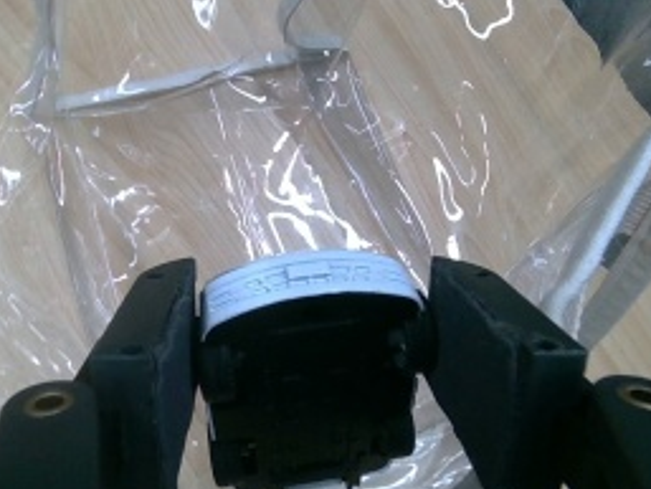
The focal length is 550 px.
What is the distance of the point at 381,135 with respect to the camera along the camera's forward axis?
0.342 m

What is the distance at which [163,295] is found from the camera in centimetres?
8.9

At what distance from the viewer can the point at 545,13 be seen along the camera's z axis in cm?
42.0

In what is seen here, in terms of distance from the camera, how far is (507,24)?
40.6cm

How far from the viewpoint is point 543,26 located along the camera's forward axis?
415 millimetres

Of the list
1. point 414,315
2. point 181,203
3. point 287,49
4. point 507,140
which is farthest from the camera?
point 507,140

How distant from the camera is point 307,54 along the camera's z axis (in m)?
0.339

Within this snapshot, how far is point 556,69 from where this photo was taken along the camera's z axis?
40.3 cm

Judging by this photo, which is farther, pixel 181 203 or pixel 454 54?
pixel 454 54

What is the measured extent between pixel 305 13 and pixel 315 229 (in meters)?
0.121

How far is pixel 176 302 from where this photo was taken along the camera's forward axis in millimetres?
86

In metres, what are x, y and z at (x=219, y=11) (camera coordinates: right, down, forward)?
(-0.067, -0.145, 0.342)

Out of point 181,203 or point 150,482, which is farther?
point 181,203

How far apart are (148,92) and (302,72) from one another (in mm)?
94

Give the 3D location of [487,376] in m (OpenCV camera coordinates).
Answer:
(0.023, 0.019, 0.081)

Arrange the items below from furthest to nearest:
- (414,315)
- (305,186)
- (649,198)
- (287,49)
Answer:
(287,49) → (305,186) → (649,198) → (414,315)

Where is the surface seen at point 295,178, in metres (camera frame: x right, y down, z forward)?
(-0.018, -0.038, 0.318)

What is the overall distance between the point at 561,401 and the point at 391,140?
28.3 centimetres

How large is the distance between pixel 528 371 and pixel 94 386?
5.5 cm

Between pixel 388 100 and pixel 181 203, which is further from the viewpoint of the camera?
pixel 388 100

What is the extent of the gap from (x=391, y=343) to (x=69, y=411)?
5.4 centimetres

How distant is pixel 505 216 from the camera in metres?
0.348

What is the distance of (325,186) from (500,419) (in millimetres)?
252
